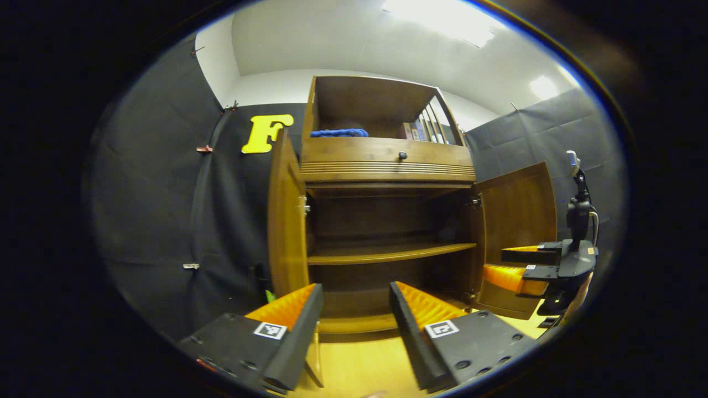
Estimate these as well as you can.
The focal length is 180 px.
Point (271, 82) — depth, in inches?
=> 45.2 inches
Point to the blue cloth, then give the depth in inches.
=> (338, 132), 21.0 inches
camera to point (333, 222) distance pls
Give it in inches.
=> 31.0 inches
